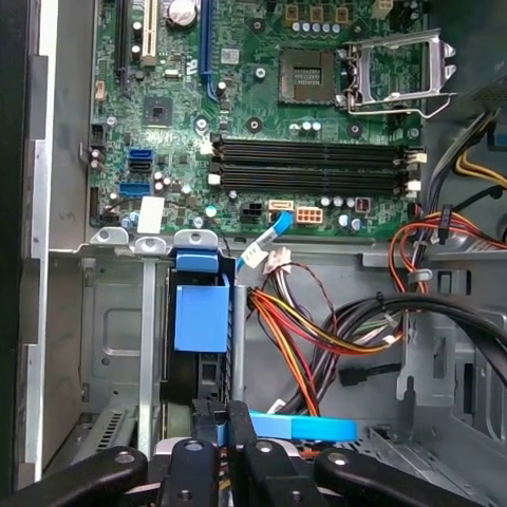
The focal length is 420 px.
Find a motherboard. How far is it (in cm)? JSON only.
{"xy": [221, 116], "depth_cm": 30.9}
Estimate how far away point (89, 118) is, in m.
0.306
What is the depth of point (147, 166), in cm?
30.1
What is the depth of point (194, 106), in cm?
30.9
